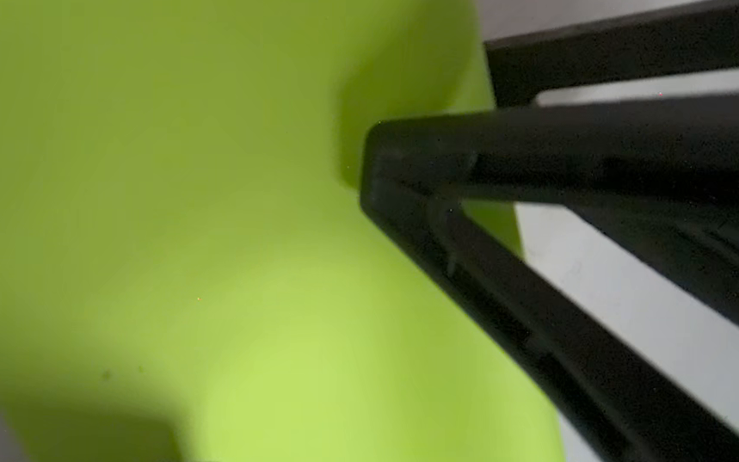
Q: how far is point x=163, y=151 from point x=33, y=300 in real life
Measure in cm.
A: 2.8 cm.
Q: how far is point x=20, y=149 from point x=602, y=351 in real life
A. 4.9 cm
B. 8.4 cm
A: B
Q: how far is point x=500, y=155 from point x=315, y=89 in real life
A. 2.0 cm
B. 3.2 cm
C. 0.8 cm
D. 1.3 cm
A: B
